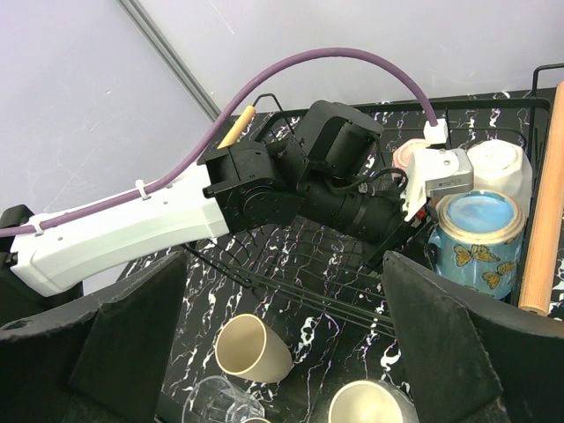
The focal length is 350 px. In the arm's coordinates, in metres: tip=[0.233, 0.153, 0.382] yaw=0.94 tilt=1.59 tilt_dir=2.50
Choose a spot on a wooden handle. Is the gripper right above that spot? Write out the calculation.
Wooden handle: pixel (535, 288)
Spot straight below the gripper: (429, 419)
Gap right in the image: about 0.120 m
Gap up in the image: about 0.041 m
Image right, in the arm's axes = (cos(yaw), sin(yaw)) = (cos(0.94), sin(0.94)) = (0.590, 0.808)
Image up, in the arm's axes = (-sin(yaw), cos(yaw)) = (-0.808, 0.590)
Move = gap right * image right + gap up * image up = 0.120 * (0.590, 0.808) + 0.041 * (-0.808, 0.590) = (0.038, 0.121) m
Target = tip + move = (0.233, 0.153) + (0.038, 0.121) = (0.271, 0.274) m
Length of the move = sqrt(0.038^2 + 0.121^2) = 0.127 m
Lined up (within 0.02 m)? 0.127 >= 0.02, so no
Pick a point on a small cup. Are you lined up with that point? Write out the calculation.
Small cup: pixel (251, 352)
Spot straight below the gripper: (429, 419)
Gap right in the image: about -0.216 m
Gap up in the image: about 0.096 m
Image right, in the arm's axes = (cos(yaw), sin(yaw)) = (cos(0.94), sin(0.94)) = (0.590, 0.808)
Image up, in the arm's axes = (-sin(yaw), cos(yaw)) = (-0.808, 0.590)
Move = gap right * image right + gap up * image up = -0.216 * (0.590, 0.808) + 0.096 * (-0.808, 0.590) = (-0.205, -0.118) m
Target = tip + move = (0.233, 0.153) + (-0.205, -0.118) = (0.028, 0.035) m
Length of the move = sqrt((-0.205)^2 + (-0.118)^2) = 0.237 m
Lined up (within 0.02 m)? 0.237 >= 0.02, so no
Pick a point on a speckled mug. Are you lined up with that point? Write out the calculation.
Speckled mug: pixel (477, 237)
Spot straight below the gripper: (429, 419)
Gap right in the image: about 0.106 m
Gap up in the image: about 0.126 m
Image right, in the arm's axes = (cos(yaw), sin(yaw)) = (cos(0.94), sin(0.94)) = (0.590, 0.808)
Image up, in the arm's axes = (-sin(yaw), cos(yaw)) = (-0.808, 0.590)
Move = gap right * image right + gap up * image up = 0.106 * (0.590, 0.808) + 0.126 * (-0.808, 0.590) = (-0.039, 0.160) m
Target = tip + move = (0.233, 0.153) + (-0.039, 0.160) = (0.194, 0.313) m
Length of the move = sqrt((-0.039)^2 + 0.160^2) = 0.165 m
Lined up (within 0.02 m)? 0.165 >= 0.02, so no
